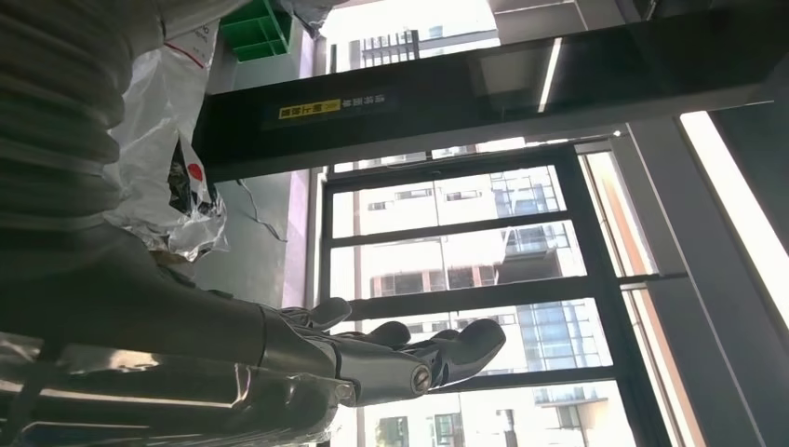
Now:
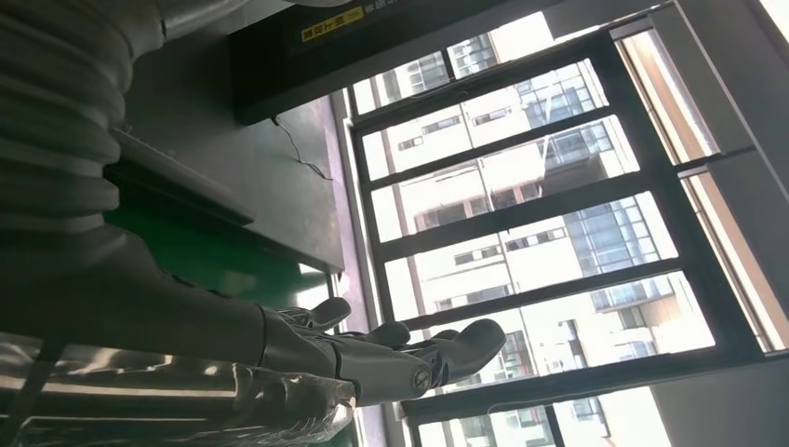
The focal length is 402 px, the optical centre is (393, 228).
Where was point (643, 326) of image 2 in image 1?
[578, 427]
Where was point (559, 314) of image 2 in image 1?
[498, 403]
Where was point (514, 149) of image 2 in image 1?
[476, 232]
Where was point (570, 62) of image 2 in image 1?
[538, 165]
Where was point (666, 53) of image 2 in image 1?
[620, 174]
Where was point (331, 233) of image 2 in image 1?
[273, 296]
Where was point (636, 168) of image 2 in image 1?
[584, 273]
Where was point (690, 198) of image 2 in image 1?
[630, 310]
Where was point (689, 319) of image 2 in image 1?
[619, 427]
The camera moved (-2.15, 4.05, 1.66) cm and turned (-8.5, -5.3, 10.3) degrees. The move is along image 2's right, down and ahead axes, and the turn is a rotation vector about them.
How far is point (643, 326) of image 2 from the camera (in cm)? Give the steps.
In image 1: (578, 427)
Lens distortion: small
With the camera's turn undone = (578, 427) rotated by (8.5, 5.3, -10.3) degrees = (641, 327)
Parallax in x = 641 − 643 = -2 px, too small to triangulate
Depth by eye ≈ 227.4 cm
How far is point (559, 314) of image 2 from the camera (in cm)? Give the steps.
In image 1: (498, 403)
Lens distortion: small
With the camera's turn undone = (498, 403) rotated by (8.5, 5.3, -10.3) degrees = (557, 316)
Parallax in x = 557 − 559 = -2 px, too small to triangulate
Depth by eye ≈ 247.7 cm
